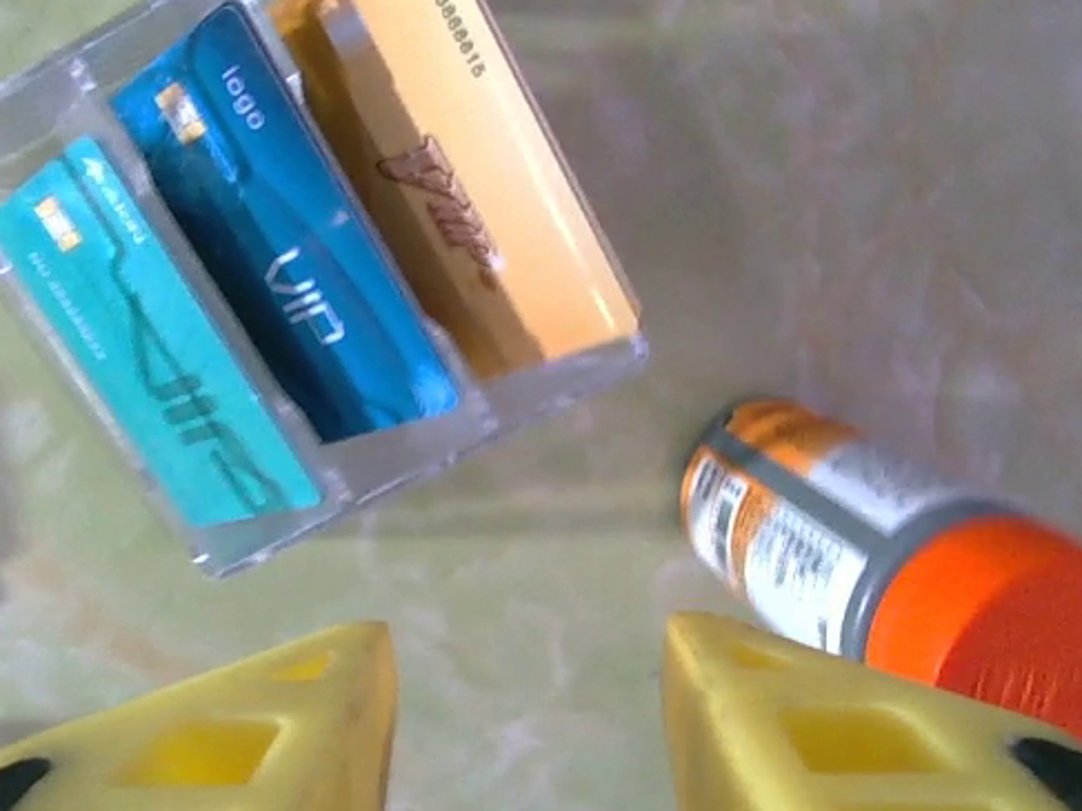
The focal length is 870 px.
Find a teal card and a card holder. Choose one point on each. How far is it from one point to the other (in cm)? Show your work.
Teal card: at (89, 261), depth ~ 17.1 cm
Card holder: at (158, 194), depth ~ 17.4 cm
Difference across the image ~ 1.9 cm
Depth difference = 17.4 - 17.1 = 0.3 cm
Total distance = sqrt(difference across the image**2 + depth difference**2) = sqrt(1.9**2 + 0.3**2) = 1.9 cm
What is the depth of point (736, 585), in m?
0.216
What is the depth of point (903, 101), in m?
0.243
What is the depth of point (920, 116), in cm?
24.5
